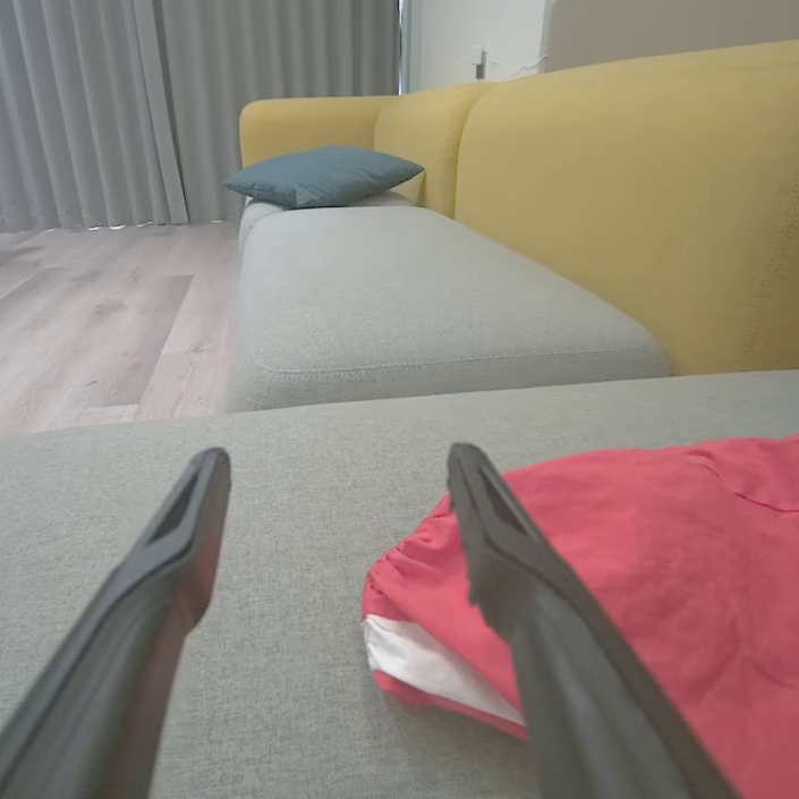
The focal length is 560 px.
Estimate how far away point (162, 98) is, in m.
3.25
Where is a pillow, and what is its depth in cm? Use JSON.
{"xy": [321, 172], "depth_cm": 166.5}
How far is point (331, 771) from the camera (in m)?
0.21
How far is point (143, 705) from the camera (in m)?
0.07
